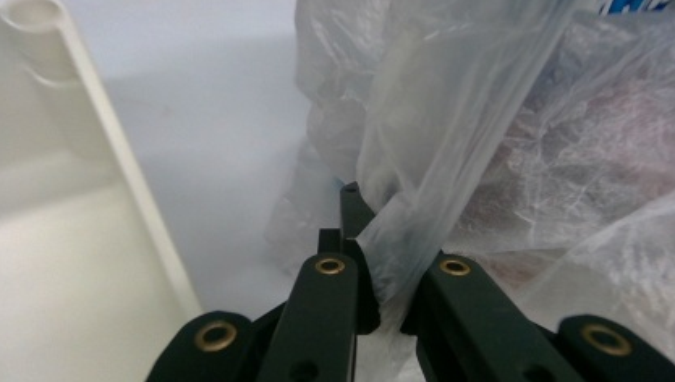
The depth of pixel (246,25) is 25.6 centimetres.
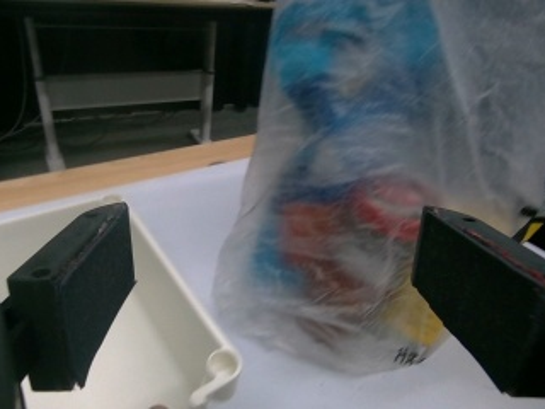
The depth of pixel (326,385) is 28.4 centimetres.
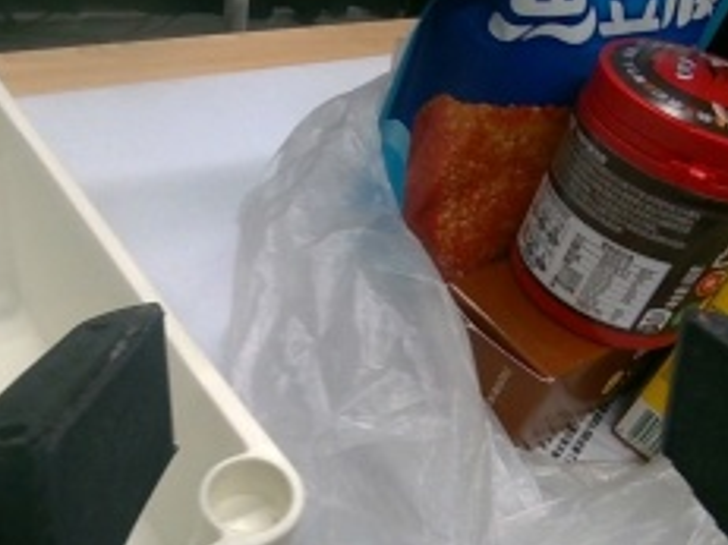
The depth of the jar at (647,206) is 18.6 centimetres.
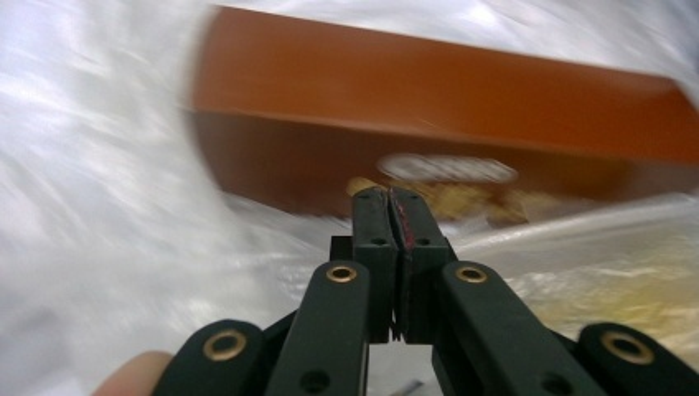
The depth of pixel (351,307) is 6.2 centimetres.
